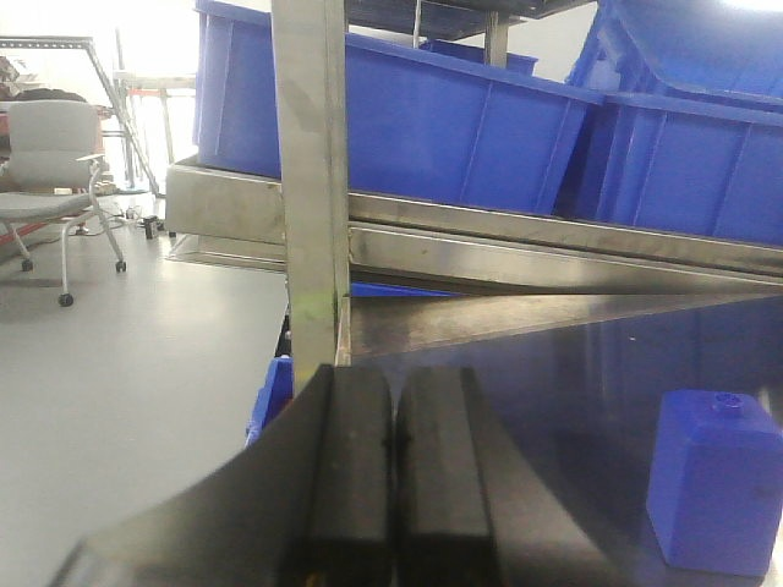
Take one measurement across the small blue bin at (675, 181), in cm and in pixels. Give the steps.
Actual span ≈ 14.5 cm
Edges: (669, 231), (687, 101)
Apparent span = sqrt((687 - 669)^2 + (231 - 101)^2) = 131 px
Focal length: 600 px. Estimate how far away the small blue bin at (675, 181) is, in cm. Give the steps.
Depth = focal length * actual span / apparent span = 600 * 14.5 / 131 = 66.4 cm
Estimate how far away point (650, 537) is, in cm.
29.5
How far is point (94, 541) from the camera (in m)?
0.062
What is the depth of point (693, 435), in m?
0.262
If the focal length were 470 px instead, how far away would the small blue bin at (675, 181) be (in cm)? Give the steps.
Depth = focal length * actual span / apparent span = 470 * 14.5 / 131 = 52.0 cm
